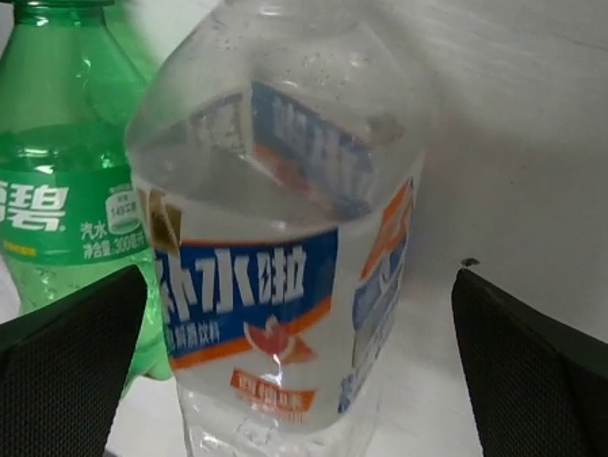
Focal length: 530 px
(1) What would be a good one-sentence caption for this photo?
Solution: A clear plastic bottle with a blue, white and orange label stands in front of a green bottle on a pale surface.
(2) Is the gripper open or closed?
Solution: Open
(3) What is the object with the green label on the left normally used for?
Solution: Holding a soft drink
(4) Can you tell how far the green bottle near [56, 181] is from the camera in centimetres? A rough figure will do.
Solution: Close to 16 cm.
(5) If I drew a straight line from the spot at [451, 61] to the spot at [90, 147], how long would it be in centimetres? A rough figure will do.
Solution: They're about 11 cm apart.
